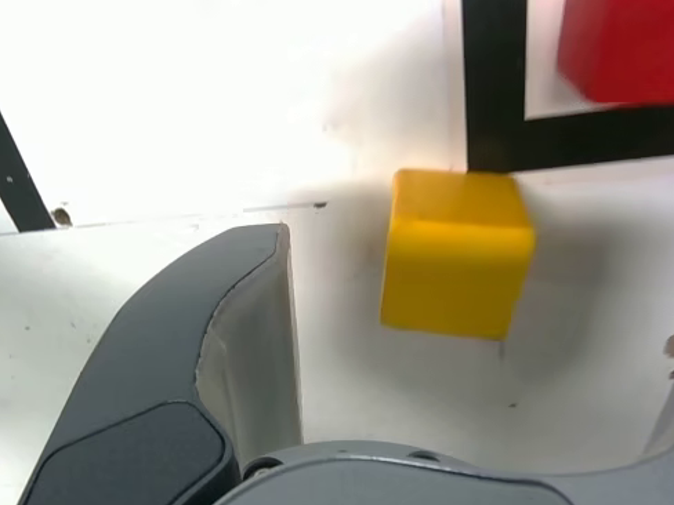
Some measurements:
Operator: Give me the width of the yellow cube, please. I need it in cm. Return JSON.
Robot: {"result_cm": 3.8}
Operator: From where this photo was taken, how far away is the yellow cube? I need it in cm. Return JSON.
Robot: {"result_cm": 14.9}
